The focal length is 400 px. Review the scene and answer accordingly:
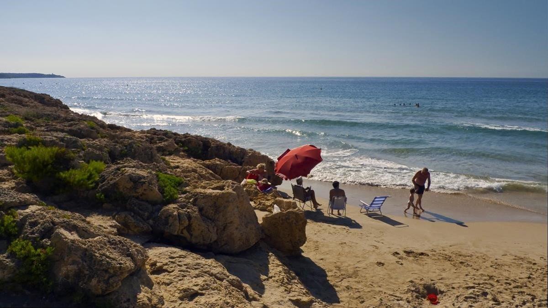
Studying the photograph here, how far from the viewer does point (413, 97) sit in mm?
62719

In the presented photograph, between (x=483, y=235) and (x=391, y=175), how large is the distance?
6.18m

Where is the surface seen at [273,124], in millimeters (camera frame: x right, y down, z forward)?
(-56, -2427, 32844)

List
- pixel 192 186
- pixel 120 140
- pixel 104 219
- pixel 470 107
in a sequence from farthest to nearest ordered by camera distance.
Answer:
pixel 470 107
pixel 120 140
pixel 192 186
pixel 104 219

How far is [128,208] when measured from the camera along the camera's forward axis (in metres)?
5.55

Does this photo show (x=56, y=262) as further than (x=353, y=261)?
No

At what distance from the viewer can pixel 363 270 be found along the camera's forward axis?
6871 mm

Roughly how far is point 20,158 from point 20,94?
12.1 m

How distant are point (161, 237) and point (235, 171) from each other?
5.92 meters

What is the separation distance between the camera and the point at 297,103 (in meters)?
51.8

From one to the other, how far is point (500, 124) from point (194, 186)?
3126cm

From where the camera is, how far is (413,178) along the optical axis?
11.7 metres

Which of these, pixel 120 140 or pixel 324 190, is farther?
pixel 324 190

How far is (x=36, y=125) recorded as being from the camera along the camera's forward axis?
9.24 metres

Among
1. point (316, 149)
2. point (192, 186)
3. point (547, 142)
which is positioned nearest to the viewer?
point (192, 186)

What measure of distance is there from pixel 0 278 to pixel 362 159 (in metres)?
16.7

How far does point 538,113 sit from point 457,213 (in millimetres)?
33787

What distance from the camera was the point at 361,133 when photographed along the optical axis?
89.5 feet

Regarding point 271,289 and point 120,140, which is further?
point 120,140

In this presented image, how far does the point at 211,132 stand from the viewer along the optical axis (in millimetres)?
29875

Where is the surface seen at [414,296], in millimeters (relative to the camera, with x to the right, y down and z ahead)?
(2170, 2202, 6188)

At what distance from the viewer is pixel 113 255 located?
158 inches

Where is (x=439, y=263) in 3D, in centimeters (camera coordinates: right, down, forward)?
(311, 205, 753)
